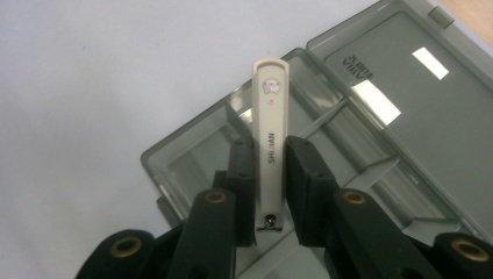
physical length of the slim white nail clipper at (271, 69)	6.3 cm.
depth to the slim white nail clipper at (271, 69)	8.8 cm.
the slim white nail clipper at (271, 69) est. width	1.0 cm.
